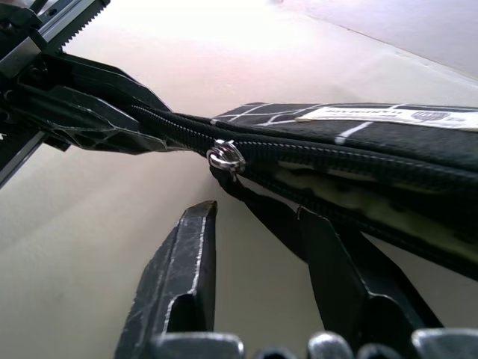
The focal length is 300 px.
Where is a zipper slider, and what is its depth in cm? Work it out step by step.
Pixel: (225, 156)
Edge pixels: (211, 148), (245, 164)
Span in pixels = √((245 - 211)² + (164 - 148)²) = 38 px
Actual span ≈ 1.1 cm
Depth = focal length × actual span / span in pixels = 300 × 1.1 / 38 = 8.7 cm
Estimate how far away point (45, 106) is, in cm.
12.0
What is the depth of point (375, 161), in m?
0.061
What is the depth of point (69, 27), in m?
0.131
